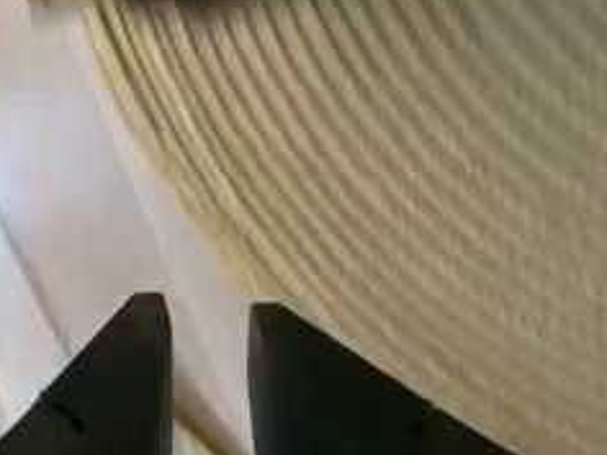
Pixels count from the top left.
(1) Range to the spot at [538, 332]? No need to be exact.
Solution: about 20 cm
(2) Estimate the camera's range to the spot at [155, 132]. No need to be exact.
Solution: about 21 cm
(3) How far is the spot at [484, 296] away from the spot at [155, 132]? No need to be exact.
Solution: about 9 cm
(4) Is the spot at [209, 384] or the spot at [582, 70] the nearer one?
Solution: the spot at [582, 70]
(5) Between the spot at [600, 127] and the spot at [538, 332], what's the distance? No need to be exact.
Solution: about 5 cm
